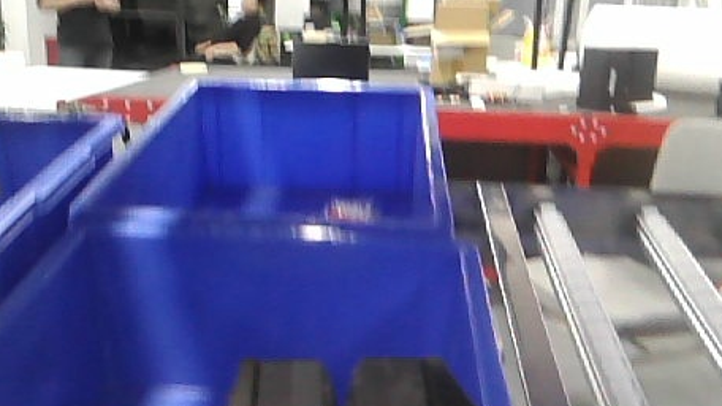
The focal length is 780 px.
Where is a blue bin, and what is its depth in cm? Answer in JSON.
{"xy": [328, 151], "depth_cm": 111.1}
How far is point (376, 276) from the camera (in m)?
0.67
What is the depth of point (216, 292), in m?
0.68
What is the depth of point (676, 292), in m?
0.97
